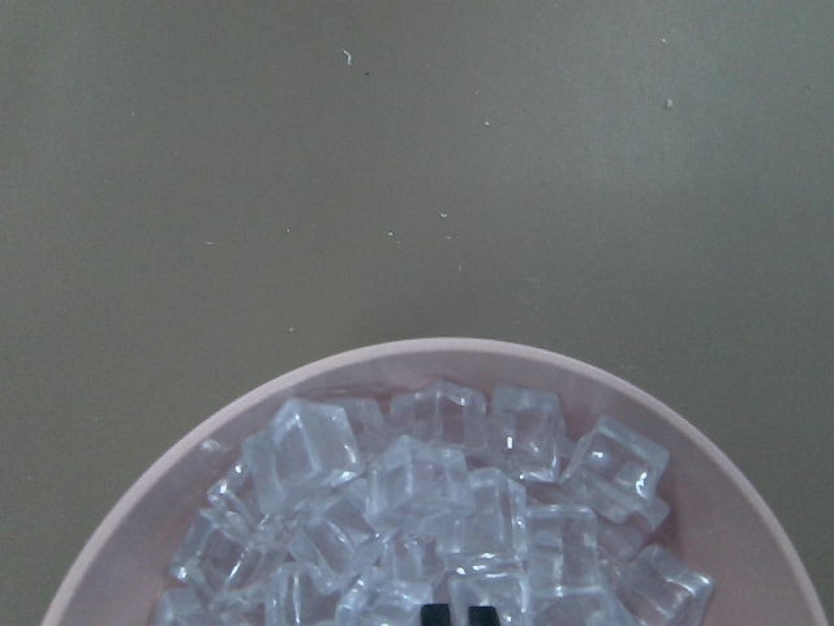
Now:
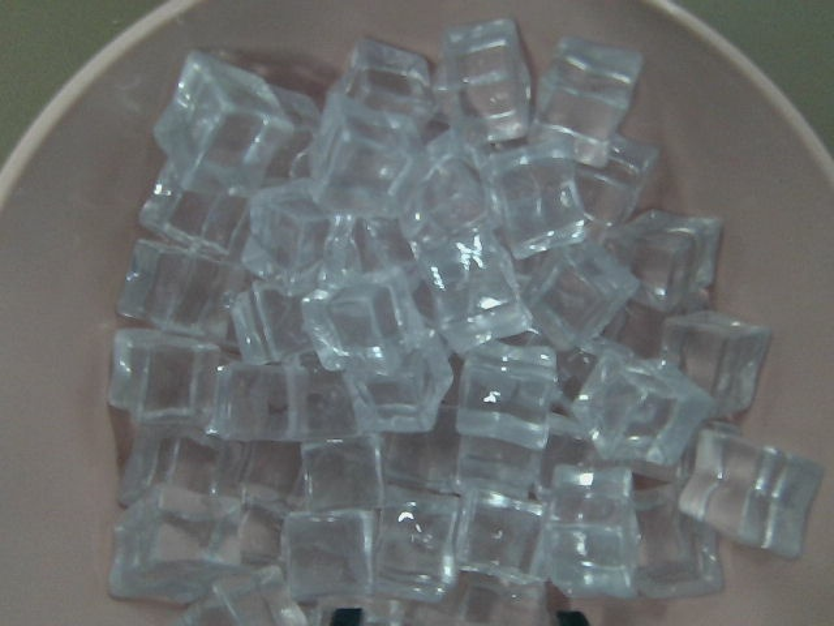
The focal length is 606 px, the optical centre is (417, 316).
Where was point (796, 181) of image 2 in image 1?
[785, 586]
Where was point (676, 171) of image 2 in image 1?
[683, 526]
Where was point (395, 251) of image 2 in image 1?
[426, 565]
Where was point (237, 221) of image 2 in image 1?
[292, 517]
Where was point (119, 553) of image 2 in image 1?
out of view
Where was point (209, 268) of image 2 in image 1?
[258, 551]
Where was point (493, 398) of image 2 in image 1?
out of view
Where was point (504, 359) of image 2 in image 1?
out of view
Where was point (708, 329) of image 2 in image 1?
out of view
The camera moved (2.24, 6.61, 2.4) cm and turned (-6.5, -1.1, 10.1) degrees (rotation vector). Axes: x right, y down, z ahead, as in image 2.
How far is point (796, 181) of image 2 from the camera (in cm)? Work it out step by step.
Match in image 1: (785, 586)
Lens distortion: small
With the camera's turn undone = (785, 586) rotated by (6.5, 1.1, -10.1) degrees = (822, 444)
Shift in y = 444 − 181 = 263 px
Pixels from centre = 444 − 316 = 128 px
Depth = (focal length × move down − pixels from centre × move ahead) ÷ shift = (606 × 6.61 − 128 × 2.4) ÷ 263 = (4005.66 − 307.2) ÷ 263 = 3698.46 ÷ 263 = 14.1 cm
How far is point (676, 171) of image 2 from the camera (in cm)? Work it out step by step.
Match in image 1: (683, 526)
Lens distortion: small
With the camera's turn undone = (683, 526) rotated by (6.5, 1.1, -10.1) degrees = (716, 404)
Shift in y = 404 − 171 = 233 px
Pixels from centre = 404 − 316 = 88 px
Depth = (focal length × move down − pixels from centre × move ahead) ÷ shift = (606 × 6.61 − 88 × 2.4) ÷ 233 = (4005.66 − 211.2) ÷ 233 = 3794.46 ÷ 233 = 16.3 cm
